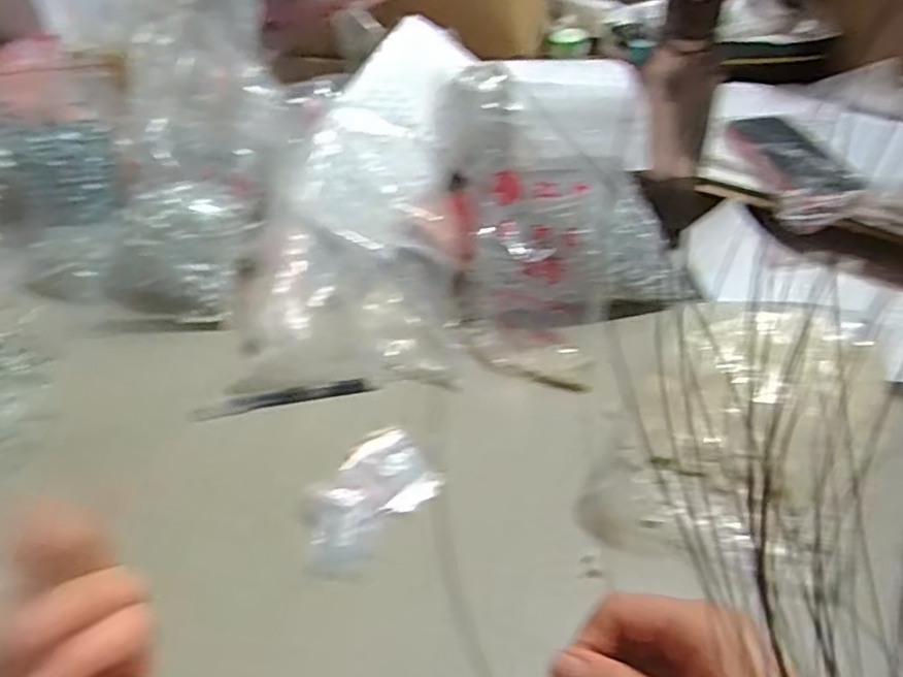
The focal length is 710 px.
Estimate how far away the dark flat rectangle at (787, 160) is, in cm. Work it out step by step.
Edge pixels: (727, 124), (866, 185)
Actual span parallel to the image plane ≈ 15.0 cm
Span in the image = √((866 - 727)² + (185 - 124)²) = 152 px
Depth = focal length × actual span / span in the image = 710 × 15.0 / 152 = 70.1 cm
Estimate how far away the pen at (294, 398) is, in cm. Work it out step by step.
Edge pixels: (190, 413), (370, 382)
Actual span parallel to the image plane ≈ 14.2 cm
Span in the image = √((370 - 190)² + (413 - 382)²) = 183 px
Depth = focal length × actual span / span in the image = 710 × 14.2 / 183 = 55.1 cm
